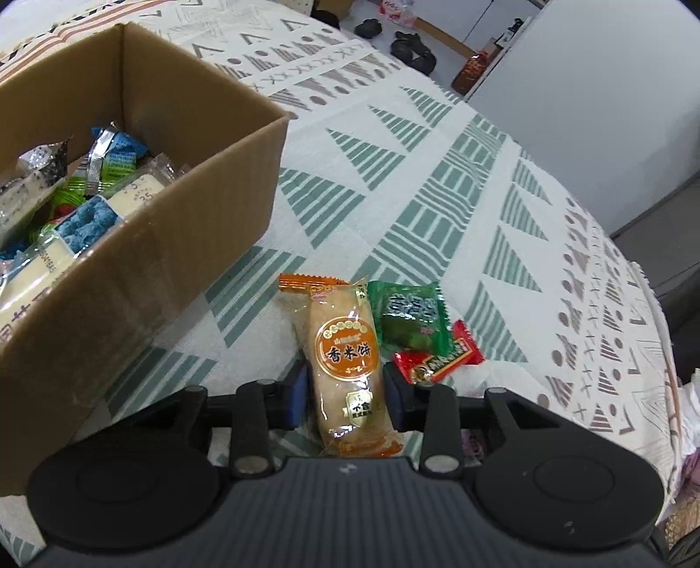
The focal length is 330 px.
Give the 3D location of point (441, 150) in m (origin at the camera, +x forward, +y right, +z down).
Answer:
(0.309, 0.099, -0.147)

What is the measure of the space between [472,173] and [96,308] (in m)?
0.337

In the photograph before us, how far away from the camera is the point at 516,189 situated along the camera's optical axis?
1.073ft

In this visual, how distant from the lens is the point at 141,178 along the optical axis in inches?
4.92

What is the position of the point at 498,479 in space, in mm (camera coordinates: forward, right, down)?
(51, 30, 37)

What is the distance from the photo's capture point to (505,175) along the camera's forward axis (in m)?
0.331

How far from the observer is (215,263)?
5.35 inches

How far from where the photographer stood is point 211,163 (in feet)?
0.286

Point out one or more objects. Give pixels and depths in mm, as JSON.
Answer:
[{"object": "red candy", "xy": [440, 361], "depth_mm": 182}, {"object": "green candy wrapper", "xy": [411, 322], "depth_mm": 170}, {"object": "patterned tablecloth", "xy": [437, 197], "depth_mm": 271}, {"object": "orange rice cracker packet", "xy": [346, 354], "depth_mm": 139}, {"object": "open cardboard box", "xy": [144, 244], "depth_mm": 81}]

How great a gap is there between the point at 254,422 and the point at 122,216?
4.10 inches

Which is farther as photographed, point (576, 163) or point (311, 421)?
point (576, 163)

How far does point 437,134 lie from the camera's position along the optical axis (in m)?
0.321

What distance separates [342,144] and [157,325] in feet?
0.693

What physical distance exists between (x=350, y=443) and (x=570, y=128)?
4.649ft

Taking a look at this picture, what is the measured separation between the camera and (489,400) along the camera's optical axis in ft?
0.288

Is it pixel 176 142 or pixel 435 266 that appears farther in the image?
pixel 435 266

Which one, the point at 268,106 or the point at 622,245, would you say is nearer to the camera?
the point at 268,106

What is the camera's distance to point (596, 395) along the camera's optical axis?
0.792 ft
